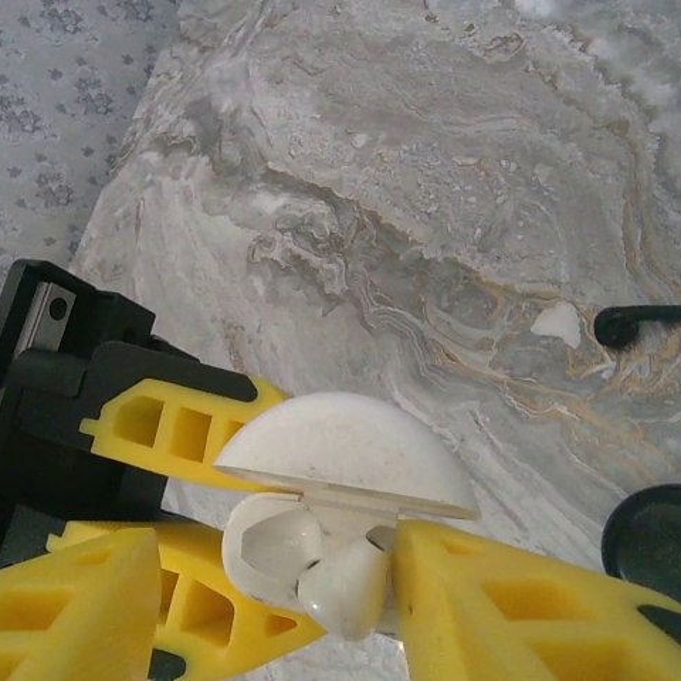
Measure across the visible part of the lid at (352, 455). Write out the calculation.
Real size ≈ 1.7 cm
Edges: (345, 498), (363, 396)
Size in the image = √((363 − 345)² + (498 − 396)²) = 104 px
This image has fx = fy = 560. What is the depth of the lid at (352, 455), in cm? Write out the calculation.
Distance from the camera = focal length × real size ÷ size in the image = 560 × 1.7 ÷ 104 = 9.2 cm
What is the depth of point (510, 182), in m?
0.271
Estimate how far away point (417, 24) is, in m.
0.343
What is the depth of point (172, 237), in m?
0.486
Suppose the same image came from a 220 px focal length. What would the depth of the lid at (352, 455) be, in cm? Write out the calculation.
Distance from the camera = focal length × real size ÷ size in the image = 220 × 1.7 ÷ 104 = 3.6 cm
